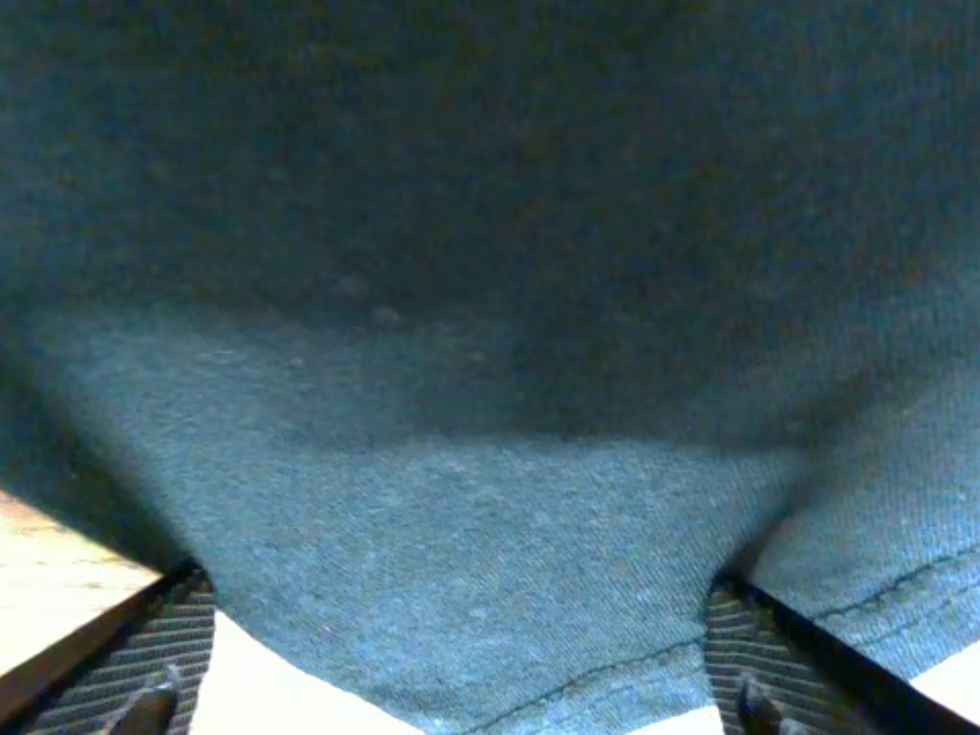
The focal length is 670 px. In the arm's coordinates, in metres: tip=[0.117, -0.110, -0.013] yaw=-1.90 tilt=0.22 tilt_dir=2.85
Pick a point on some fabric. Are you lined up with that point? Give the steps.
Fabric: pixel (407, 299)
Where the gripper would land: (459, 572)
Error right in the image ≈ -0.006 m
Error up in the image ≈ 0.045 m
Image right, in the arm's axes = (cos(yaw), sin(yaw)) = (cos(-1.90), sin(-1.90)) = (-0.323, -0.946)
Image up, in the arm's axes = (-sin(yaw), cos(yaw)) = (0.946, -0.323)
Move = error right · image right + error up · image up = -0.006 · (-0.323, -0.946) + 0.045 · (0.946, -0.323) = (0.045, -0.009) m
Goal = tip + move = (0.117, -0.110) + (0.045, -0.009) = (0.162, -0.119) m
Length of the move = √(0.045² + (-0.009)²) = 0.046 m
Lined up (within 0.02 m)? 0.046 ≥ 0.02, so no
